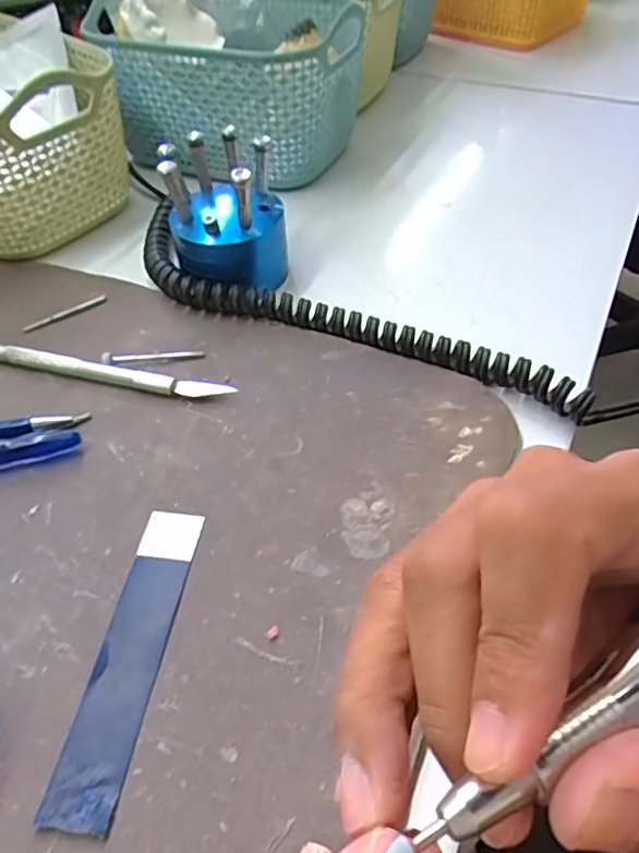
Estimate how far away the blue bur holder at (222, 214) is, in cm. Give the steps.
Edges: (227, 125), (227, 284)
Actual size ≈ 8.2 cm
Apparent size = 284 − 125 = 159 px
Focal length ≈ 620 px
Distance from the camera = focal length × actual size ÷ apparent size = 620 × 8.2 ÷ 159 = 32.0 cm
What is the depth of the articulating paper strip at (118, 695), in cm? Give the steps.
Edges: (176, 513), (68, 834)
Actual size ≈ 11.0 cm
Apparent size = √((176 − 68)² + (834 − 513)²) = 339 px
Distance from the camera = focal length × actual size ÷ apparent size = 620 × 11.0 ÷ 339 = 20.1 cm
